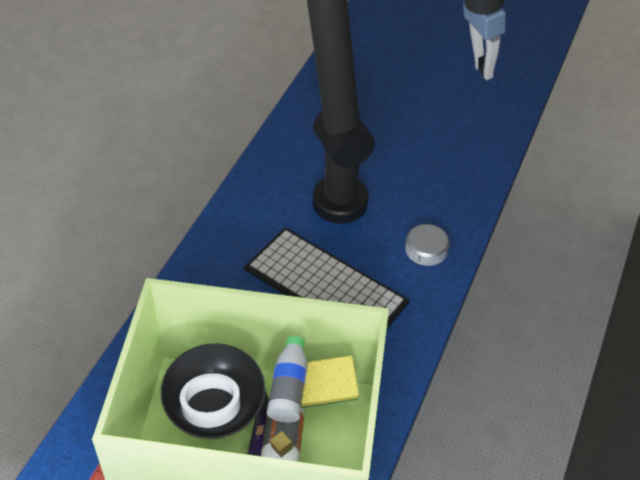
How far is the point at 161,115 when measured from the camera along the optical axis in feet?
10.98

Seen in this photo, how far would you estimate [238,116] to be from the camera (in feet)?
11.00

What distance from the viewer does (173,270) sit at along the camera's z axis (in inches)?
73.75

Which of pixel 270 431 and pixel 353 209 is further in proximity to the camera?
pixel 353 209

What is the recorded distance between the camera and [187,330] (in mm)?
1661

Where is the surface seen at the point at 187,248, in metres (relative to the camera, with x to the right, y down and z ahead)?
(-0.263, 0.017, 1.910)

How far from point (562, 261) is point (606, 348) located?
0.49 metres

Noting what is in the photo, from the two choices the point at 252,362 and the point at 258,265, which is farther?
the point at 258,265

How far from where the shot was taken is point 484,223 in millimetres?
1970

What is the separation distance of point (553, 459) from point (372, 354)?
3.564ft

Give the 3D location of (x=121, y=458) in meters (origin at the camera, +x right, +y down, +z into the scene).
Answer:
(-0.293, 0.323, 1.418)

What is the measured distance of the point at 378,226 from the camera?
1.96m

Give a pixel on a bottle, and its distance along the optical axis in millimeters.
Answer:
(288, 382), 1472 millimeters

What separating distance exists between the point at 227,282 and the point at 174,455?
1.717 ft

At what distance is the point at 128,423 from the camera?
1.54 meters

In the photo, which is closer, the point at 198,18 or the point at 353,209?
the point at 353,209

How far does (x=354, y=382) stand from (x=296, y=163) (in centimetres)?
68.0

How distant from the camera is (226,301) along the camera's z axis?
158.1 centimetres
